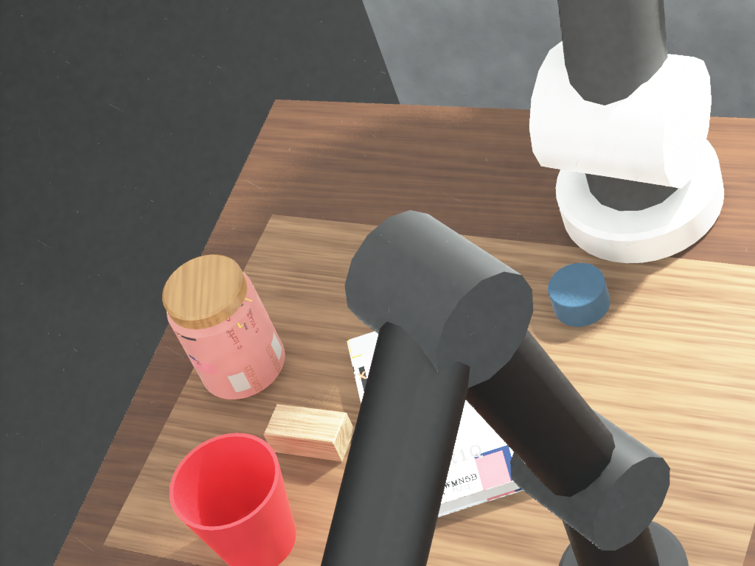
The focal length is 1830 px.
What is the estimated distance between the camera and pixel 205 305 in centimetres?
140.3

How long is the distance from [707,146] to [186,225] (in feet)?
4.675

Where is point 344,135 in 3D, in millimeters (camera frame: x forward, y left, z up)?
(1643, 29, 132)

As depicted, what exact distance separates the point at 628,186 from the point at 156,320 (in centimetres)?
135.3

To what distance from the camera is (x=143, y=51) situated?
3082mm

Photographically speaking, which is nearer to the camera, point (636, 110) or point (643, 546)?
point (643, 546)

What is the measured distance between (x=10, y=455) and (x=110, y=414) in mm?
153

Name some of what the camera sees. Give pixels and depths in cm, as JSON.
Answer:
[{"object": "block", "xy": [309, 432], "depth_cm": 140.1}, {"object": "jar", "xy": [223, 326], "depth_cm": 140.8}]

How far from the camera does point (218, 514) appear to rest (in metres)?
1.378

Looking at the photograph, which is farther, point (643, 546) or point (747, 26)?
point (747, 26)

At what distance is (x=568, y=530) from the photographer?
3.874ft

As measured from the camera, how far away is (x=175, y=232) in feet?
9.110

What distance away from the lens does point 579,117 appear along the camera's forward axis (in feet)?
4.533

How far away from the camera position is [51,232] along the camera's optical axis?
2.852 metres

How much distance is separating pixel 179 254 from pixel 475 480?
4.791 ft

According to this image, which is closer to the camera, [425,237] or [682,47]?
[425,237]

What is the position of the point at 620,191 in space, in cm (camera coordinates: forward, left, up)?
(143.0, -19.0, 7.1)

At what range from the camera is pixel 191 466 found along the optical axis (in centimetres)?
134.8
